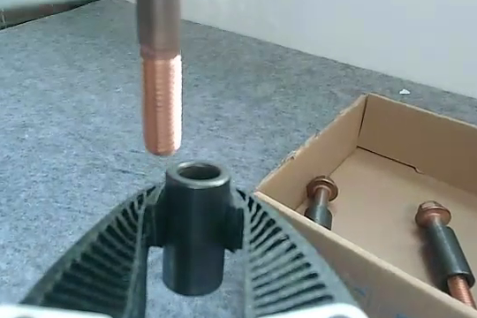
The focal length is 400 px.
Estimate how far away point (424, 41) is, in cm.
41.9
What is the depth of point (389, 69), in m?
0.457
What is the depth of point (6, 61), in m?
0.518
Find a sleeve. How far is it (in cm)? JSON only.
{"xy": [195, 233], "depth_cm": 11.2}
